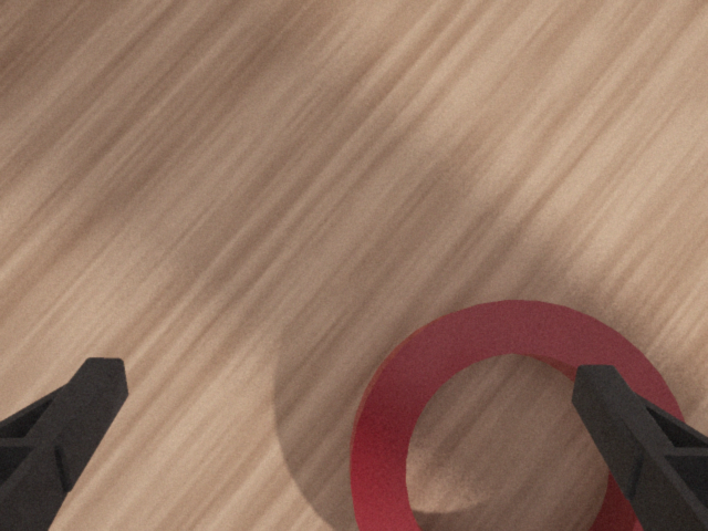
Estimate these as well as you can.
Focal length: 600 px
depth at the spot at x=96, y=522 = 209 mm
lens-to-spot at x=90, y=50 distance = 233 mm
3D distance between the spot at x=556, y=263 and the spot at x=517, y=250 = 16 mm
closer to camera (the spot at x=631, y=516 vs the spot at x=556, y=263) = the spot at x=631, y=516
distance from camera to the spot at x=605, y=170 = 232 mm
measured depth of the spot at x=517, y=250 = 227 mm
lens-to-spot at x=542, y=106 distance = 235 mm
